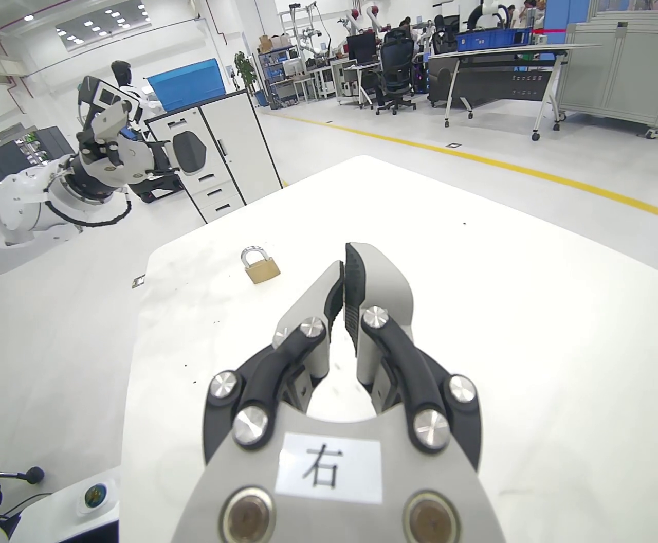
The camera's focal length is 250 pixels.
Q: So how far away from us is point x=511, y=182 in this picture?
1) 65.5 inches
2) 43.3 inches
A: 1) 65.5 inches
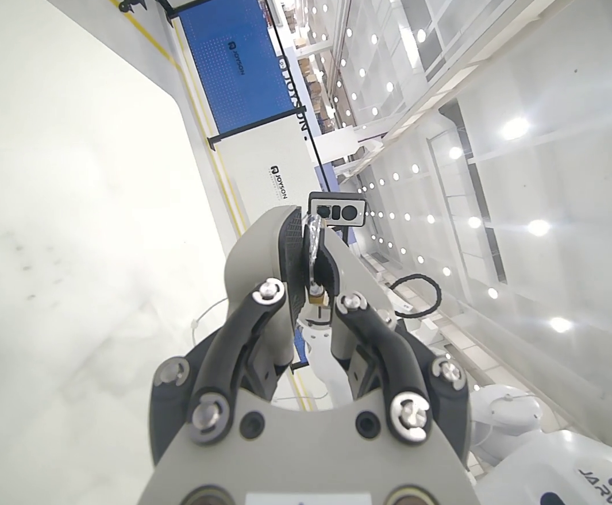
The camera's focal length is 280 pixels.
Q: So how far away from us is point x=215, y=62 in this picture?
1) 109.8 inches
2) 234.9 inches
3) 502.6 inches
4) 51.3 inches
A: 1) 109.8 inches
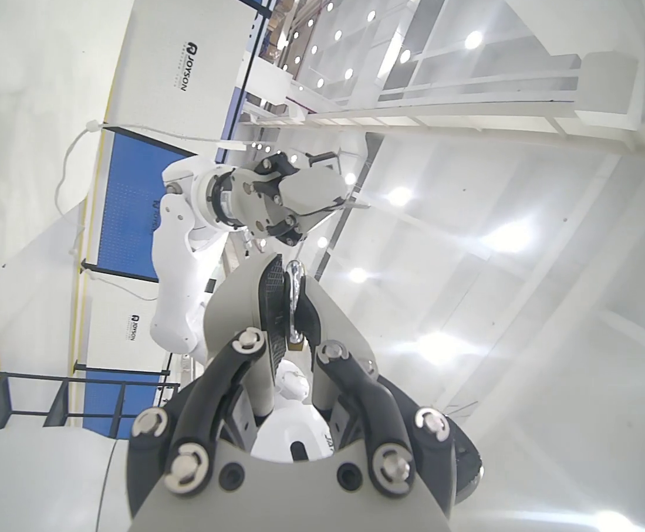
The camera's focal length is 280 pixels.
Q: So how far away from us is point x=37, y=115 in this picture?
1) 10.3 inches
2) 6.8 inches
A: 1) 10.3 inches
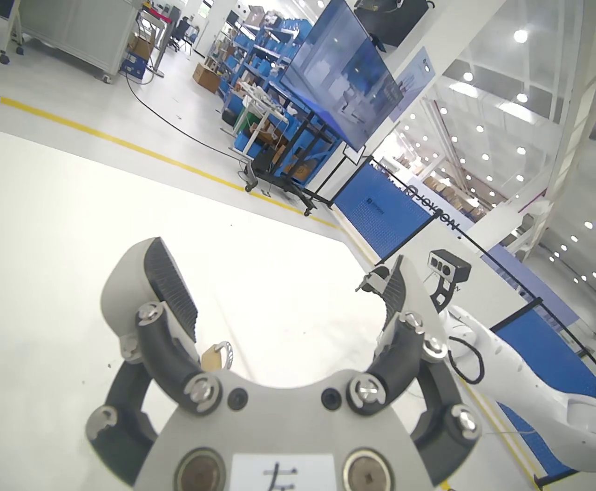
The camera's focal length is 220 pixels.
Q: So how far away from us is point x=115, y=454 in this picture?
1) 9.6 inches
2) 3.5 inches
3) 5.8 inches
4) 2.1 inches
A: 4) 2.1 inches
